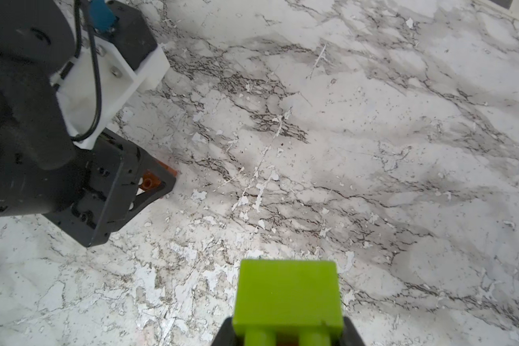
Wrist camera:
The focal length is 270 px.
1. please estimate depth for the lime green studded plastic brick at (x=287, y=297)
The lime green studded plastic brick at (x=287, y=297) sits 3.2 in from the camera.
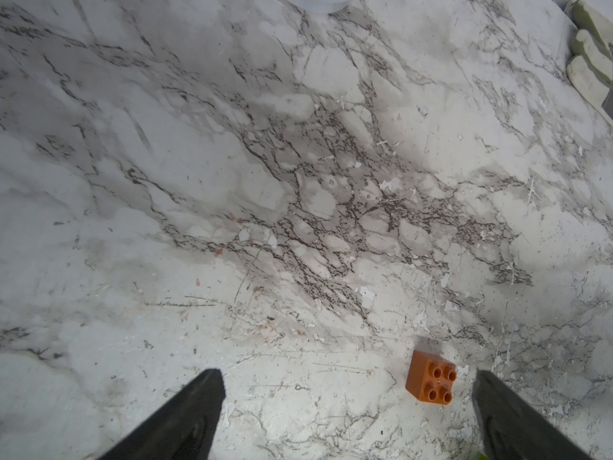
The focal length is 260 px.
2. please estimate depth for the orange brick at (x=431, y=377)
The orange brick at (x=431, y=377) sits 8.2 in from the camera.
